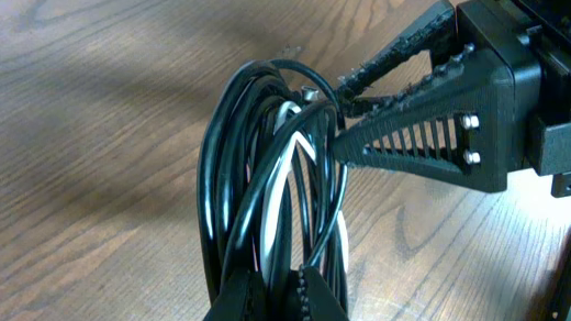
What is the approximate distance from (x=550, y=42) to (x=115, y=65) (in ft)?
1.232

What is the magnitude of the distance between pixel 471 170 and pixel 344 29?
38.5 centimetres

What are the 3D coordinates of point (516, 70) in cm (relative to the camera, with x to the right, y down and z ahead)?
(8.5, -3.3, 13.2)

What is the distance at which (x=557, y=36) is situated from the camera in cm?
13.9

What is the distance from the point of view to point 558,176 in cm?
14.7

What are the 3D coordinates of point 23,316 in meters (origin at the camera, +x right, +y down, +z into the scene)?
(-0.207, 0.123, 0.274)

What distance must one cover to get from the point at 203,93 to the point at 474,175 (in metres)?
0.304

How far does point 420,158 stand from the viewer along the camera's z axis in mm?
172

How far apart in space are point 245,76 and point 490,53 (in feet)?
0.327

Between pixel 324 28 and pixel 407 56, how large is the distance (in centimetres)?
32.1

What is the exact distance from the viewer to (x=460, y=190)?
45.1 centimetres

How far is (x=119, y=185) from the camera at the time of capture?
13.08 inches

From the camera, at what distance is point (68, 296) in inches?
11.32

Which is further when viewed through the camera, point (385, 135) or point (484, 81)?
point (385, 135)

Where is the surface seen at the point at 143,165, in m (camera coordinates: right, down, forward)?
(-0.140, 0.005, 0.346)

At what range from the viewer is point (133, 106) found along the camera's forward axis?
1.201ft

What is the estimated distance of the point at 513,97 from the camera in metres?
0.134

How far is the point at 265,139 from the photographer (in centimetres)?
11.8

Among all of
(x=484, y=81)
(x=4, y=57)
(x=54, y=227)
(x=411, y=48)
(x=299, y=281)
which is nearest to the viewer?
(x=299, y=281)

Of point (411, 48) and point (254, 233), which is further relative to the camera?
point (411, 48)

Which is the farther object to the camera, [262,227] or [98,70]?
[98,70]

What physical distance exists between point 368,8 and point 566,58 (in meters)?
0.443

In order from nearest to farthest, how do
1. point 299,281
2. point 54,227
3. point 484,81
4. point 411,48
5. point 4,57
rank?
point 299,281 → point 484,81 → point 411,48 → point 54,227 → point 4,57
